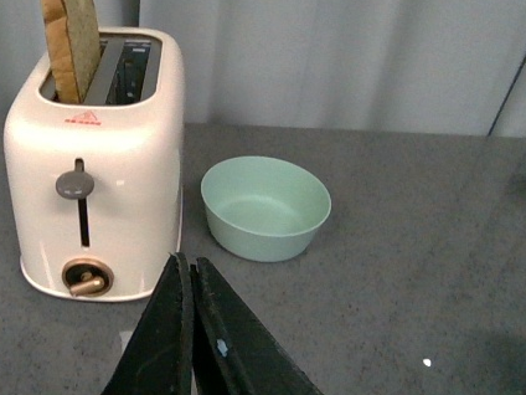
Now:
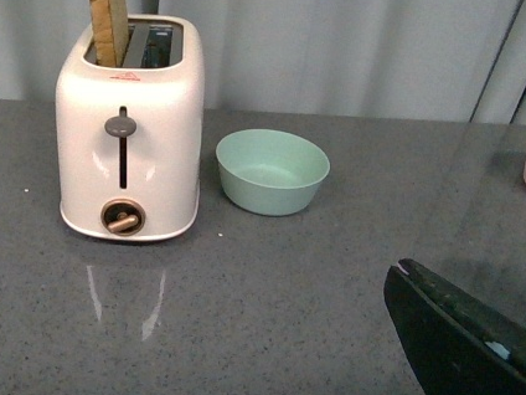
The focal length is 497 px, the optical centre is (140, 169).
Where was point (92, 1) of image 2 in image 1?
[47, 23]
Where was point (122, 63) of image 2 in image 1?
[86, 94]
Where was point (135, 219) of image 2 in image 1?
[101, 281]
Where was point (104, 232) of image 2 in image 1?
[67, 293]
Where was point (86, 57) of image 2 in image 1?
[41, 91]
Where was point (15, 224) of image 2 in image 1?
out of view
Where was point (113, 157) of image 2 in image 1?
[72, 212]
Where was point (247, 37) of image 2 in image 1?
[240, 45]
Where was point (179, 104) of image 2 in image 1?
[147, 153]
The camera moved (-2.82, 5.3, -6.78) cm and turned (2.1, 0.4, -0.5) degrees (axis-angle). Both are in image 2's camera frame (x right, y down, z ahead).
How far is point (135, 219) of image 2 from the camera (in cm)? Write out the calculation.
Same point in image 1: (101, 281)
Lens distortion: small
Corrected for the turn = (101, 281) rotated by (-2.1, -0.4, 0.5) degrees = (96, 300)
Shift in y = 300 - 219 = 81 px
Pixels from centre = 300 - 169 = 131 px
Depth = (focal length × move down - pixels from centre × move ahead) / shift = (497 × 5.3 - 131 × (-6.78)) / 81 = (2634.1 - (-888.18)) / 81 = 3522.28 / 81 = 43.5 cm
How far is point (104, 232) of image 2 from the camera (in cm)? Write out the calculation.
Same point in image 1: (67, 293)
Lens distortion: small
Corrected for the turn = (67, 293) rotated by (-2.1, -0.4, 0.5) degrees = (62, 312)
Shift in y = 312 - 232 = 80 px
Pixels from centre = 312 - 169 = 143 px
Depth = (focal length × move down - pixels from centre × move ahead) / shift = (497 × 5.3 - 143 × (-6.78)) / 80 = (2634.1 - (-969.54)) / 80 = 3603.64 / 80 = 45.0 cm
